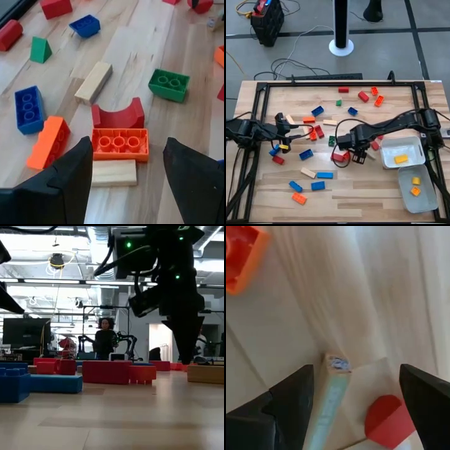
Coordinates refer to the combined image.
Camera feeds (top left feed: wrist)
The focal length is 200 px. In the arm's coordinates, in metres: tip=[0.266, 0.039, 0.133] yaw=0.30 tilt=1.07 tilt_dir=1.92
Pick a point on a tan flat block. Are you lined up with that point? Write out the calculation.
Tan flat block: pixel (113, 172)
Going straight down, the gripper lands at: (131, 212)
Gap right in the image ≈ -0.017 m
Gap up in the image ≈ 0.034 m
Image right, in the arm's axes = (cos(yaw), sin(yaw)) = (cos(0.30), sin(0.30)) = (0.955, 0.296)
Image up, in the arm's axes = (-sin(yaw), cos(yaw)) = (-0.296, 0.955)
Move = gap right × image right + gap up × image up = -0.017 × (0.955, 0.296) + 0.034 × (-0.296, 0.955) = (-0.026, 0.027) m
Goal = tip + move = (0.266, 0.039) + (-0.026, 0.027) = (0.240, 0.066) m
Distance to move = √((-0.026)² + 0.027²) = 0.037 m
Lined up (within 0.02 m)? 0.037 ≥ 0.02, so no
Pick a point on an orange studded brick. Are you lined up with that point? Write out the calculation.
Orange studded brick: pixel (119, 143)
Going straight down, the gripper lands at: (131, 212)
Gap right in the image ≈ -0.008 m
Gap up in the image ≈ 0.068 m
Image right, in the arm's axes = (cos(yaw), sin(yaw)) = (cos(0.30), sin(0.30)) = (0.955, 0.296)
Image up, in the arm's axes = (-sin(yaw), cos(yaw)) = (-0.296, 0.955)
Move = gap right × image right + gap up × image up = -0.008 × (0.955, 0.296) + 0.068 × (-0.296, 0.955) = (-0.028, 0.063) m
Goal = tip + move = (0.266, 0.039) + (-0.028, 0.063) = (0.238, 0.102) m
Distance to move = √((-0.028)² + 0.063²) = 0.069 m
Lined up (within 0.02 m)? 0.069 ≥ 0.02, so no
